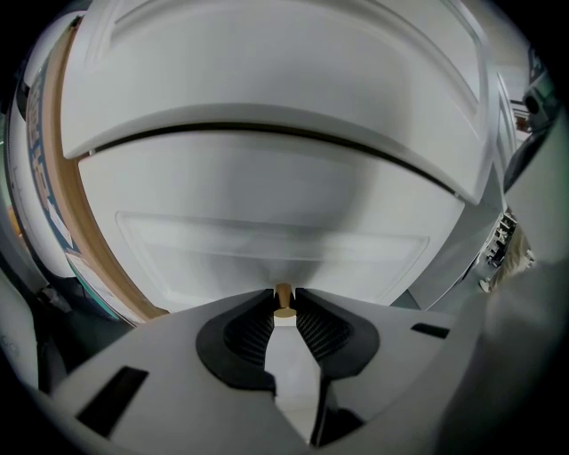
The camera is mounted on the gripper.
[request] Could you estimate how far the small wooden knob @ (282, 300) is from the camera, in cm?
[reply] approximately 10.8 centimetres
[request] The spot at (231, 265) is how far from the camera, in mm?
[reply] approximately 93 millimetres
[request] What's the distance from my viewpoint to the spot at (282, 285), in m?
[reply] approximately 0.117 metres
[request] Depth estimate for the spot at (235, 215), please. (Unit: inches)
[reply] approximately 2.8 inches
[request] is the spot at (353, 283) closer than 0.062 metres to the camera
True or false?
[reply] false
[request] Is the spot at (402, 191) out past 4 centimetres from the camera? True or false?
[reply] true
